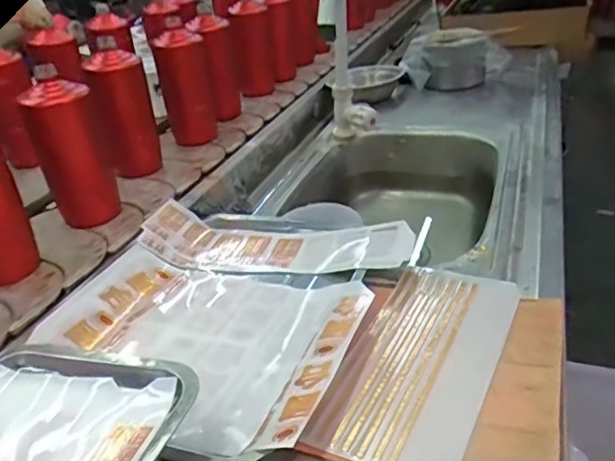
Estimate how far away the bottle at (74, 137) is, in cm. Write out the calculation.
Edges: (44, 64), (95, 226)
True span ≈ 21.8 cm
Apparent span = √((95 - 44)² + (226 - 64)²) = 170 px
Focal length ≈ 540 px
Distance from the camera = focal length × true span / apparent span = 540 × 21.8 / 170 = 69.2 cm
